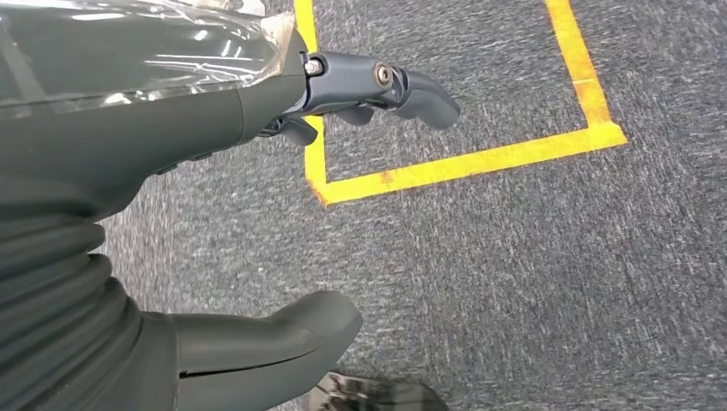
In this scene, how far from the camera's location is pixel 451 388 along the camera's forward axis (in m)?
0.445

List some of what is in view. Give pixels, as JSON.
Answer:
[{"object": "carpet", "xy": [531, 273]}]

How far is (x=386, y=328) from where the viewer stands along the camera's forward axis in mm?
475
